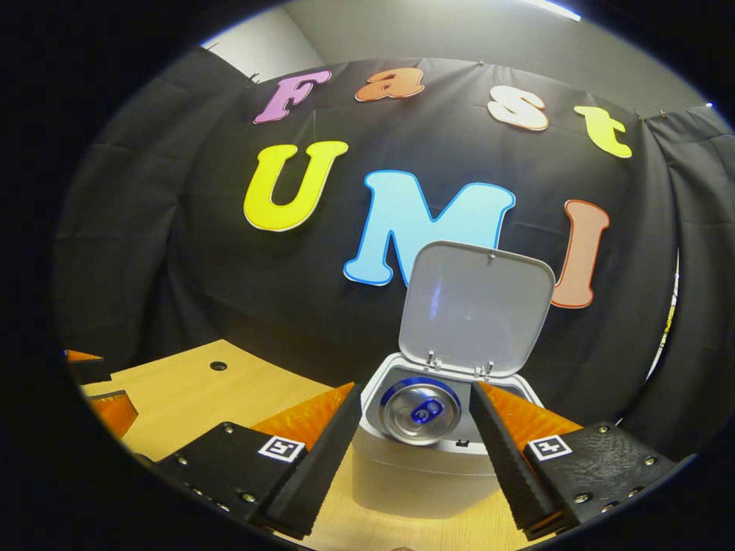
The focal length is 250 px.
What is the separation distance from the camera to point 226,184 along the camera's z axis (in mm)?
674

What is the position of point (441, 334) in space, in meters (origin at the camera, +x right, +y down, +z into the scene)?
(0.094, 0.088, 0.296)

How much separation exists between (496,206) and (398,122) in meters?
0.364

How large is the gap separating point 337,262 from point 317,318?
6.66 inches

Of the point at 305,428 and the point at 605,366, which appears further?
the point at 605,366

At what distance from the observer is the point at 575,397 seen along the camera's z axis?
0.407m

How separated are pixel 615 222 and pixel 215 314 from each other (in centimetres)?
126.8

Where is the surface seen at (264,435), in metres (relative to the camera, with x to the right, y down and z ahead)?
(-0.046, 0.071, 0.071)

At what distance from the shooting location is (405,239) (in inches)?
19.87

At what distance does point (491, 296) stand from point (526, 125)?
572mm

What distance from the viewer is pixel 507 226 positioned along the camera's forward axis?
444 mm

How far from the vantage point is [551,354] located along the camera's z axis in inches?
17.42

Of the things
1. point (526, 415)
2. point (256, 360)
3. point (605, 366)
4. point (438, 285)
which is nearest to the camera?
point (526, 415)

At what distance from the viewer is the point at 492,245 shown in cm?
44.6

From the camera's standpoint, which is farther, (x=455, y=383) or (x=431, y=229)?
(x=431, y=229)

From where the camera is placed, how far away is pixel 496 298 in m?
0.260

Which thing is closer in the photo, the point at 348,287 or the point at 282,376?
the point at 348,287

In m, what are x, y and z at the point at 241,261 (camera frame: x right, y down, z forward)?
(-0.384, -0.050, 0.664)

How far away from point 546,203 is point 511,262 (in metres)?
0.330

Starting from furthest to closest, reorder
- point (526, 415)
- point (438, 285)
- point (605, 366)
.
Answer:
1. point (605, 366)
2. point (438, 285)
3. point (526, 415)

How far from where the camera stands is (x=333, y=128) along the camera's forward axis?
571 mm

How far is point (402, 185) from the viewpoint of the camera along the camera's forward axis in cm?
50.5

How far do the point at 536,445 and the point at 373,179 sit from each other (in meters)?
0.577
